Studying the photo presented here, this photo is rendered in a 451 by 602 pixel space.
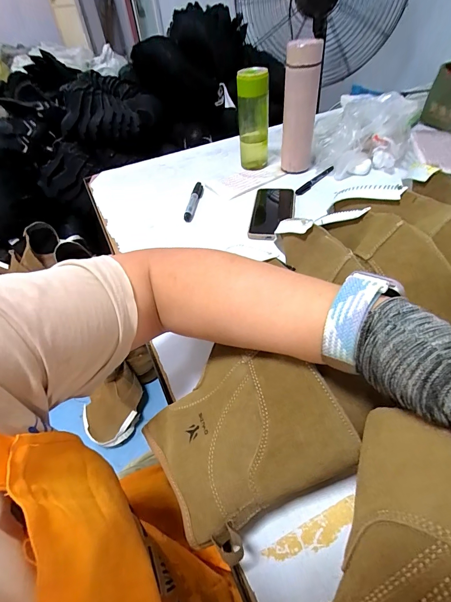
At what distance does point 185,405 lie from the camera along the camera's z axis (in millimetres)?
300

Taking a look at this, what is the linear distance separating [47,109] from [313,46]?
1.42 m

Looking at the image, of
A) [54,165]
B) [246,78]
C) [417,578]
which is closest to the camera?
[417,578]

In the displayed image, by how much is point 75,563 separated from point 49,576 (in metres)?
0.02

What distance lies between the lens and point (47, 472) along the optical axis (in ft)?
0.68

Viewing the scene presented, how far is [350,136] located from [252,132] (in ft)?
0.78

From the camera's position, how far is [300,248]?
35.4 cm

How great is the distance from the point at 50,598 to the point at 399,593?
0.16 metres

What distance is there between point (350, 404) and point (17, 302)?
0.25 metres

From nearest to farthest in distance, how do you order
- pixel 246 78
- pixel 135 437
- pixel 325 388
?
pixel 325 388, pixel 246 78, pixel 135 437

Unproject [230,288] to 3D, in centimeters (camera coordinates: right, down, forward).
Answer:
(0.4, -1.0, 24.7)

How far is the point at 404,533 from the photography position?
136 mm

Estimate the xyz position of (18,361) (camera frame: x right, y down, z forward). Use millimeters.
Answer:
(-127, 37, 194)

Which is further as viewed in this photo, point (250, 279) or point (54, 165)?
point (54, 165)

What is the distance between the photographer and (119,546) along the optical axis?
211 millimetres

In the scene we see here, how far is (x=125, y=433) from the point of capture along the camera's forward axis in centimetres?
107.5

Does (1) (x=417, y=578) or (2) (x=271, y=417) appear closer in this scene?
(1) (x=417, y=578)

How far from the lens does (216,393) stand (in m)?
0.28

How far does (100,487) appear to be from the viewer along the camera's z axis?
0.24m

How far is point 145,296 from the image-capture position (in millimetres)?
271

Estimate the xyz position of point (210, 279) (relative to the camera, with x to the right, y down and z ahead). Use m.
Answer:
(-0.012, -0.017, 0.256)

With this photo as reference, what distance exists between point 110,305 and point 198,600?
0.32 metres
